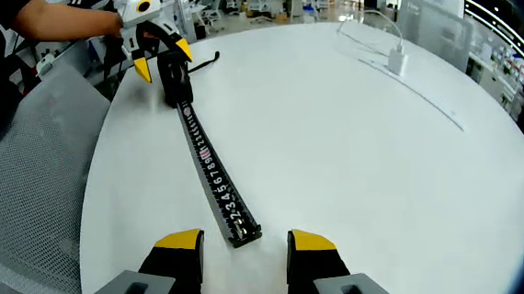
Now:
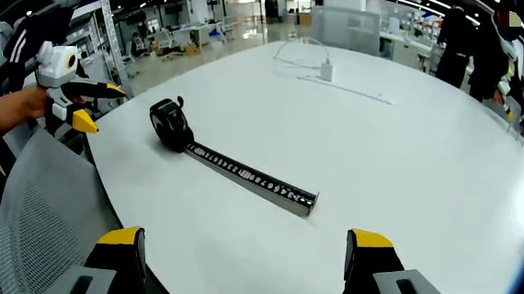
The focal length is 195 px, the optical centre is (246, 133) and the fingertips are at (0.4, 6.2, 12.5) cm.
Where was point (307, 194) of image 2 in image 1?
[250, 218]
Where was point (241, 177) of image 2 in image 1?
[198, 155]
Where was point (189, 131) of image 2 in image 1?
[189, 87]
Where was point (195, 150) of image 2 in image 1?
[185, 109]
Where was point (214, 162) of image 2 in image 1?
[190, 127]
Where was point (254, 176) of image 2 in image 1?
[210, 160]
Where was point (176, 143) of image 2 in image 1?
[171, 96]
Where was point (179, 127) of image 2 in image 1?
[177, 78]
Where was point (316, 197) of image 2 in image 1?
[260, 229]
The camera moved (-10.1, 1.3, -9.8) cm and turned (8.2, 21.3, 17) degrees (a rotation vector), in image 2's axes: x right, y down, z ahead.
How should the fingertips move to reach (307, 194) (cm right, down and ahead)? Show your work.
Match in image 1: (250, 218)
Lens distortion: small
Without the rotation = (250, 218) rotated by (-8.2, -21.3, -17) degrees = (206, 264)
Parallax in x = 206 - 307 = -101 px
Pixels from centre = 206 - 246 = -40 px
Depth = (focal length * move right - pixels from centre * move ahead) / parallax = (195 * (-10.1) - (-40) * (-9.8)) / (-101) = (-1969.5 - 392) / (-101) = -2361.5 / (-101) = 23.4 cm
Right of the camera ~ 7.8 cm
Down from the camera ~ 7.8 cm
From the fingertips = (right, down, depth) - fingertips = (7.8, 7.8, 23.4) - (0.4, 6.2, 12.5) = (7.4, 1.6, 10.9) cm
Would the fingertips close on that exact spot? no
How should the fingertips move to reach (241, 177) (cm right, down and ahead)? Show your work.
Match in image 1: (198, 155)
Lens distortion: small
Without the rotation = (198, 155) rotated by (-8.2, -21.3, -17) degrees = (122, 219)
Parallax in x = 122 - 241 = -119 px
Pixels from centre = 122 - 246 = -124 px
Depth = (focal length * move right - pixels from centre * move ahead) / parallax = (195 * (-10.1) - (-124) * (-9.8)) / (-119) = (-1969.5 - 1215.2) / (-119) = -3184.7 / (-119) = 26.8 cm
Right of the camera ~ -0.7 cm
Down from the camera ~ 6.2 cm
From the fingertips = (right, down, depth) - fingertips = (-0.7, 6.2, 26.8) - (0.4, 6.2, 12.5) = (-1.1, 0.0, 14.3) cm
Would the fingertips close on that exact spot? no
